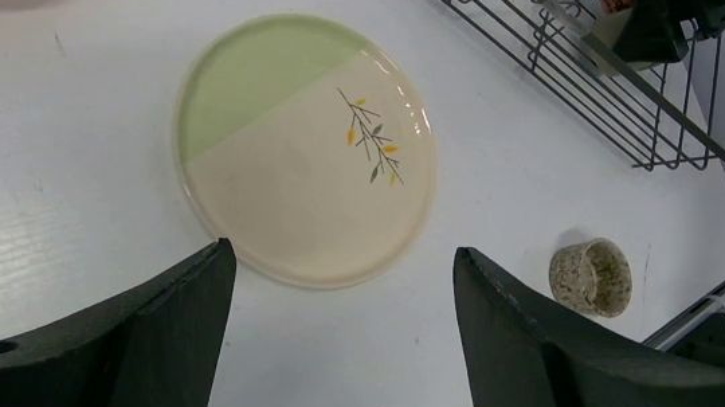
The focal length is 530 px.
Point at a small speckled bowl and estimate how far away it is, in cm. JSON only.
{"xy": [590, 273], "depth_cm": 51.7}
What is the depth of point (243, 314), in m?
0.351
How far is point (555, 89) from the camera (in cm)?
55.2
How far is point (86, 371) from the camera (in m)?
0.073
